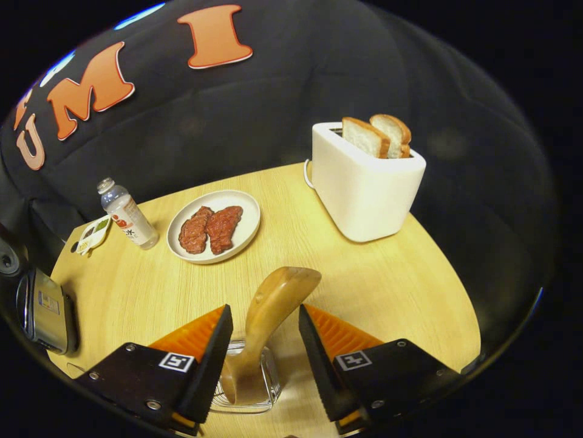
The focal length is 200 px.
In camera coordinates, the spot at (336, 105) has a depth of 45cm.
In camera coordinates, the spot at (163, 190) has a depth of 52cm.
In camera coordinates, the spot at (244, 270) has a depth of 30cm.
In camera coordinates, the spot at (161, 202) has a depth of 47cm.
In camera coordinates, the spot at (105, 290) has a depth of 25cm.
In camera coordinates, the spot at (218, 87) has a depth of 35cm.
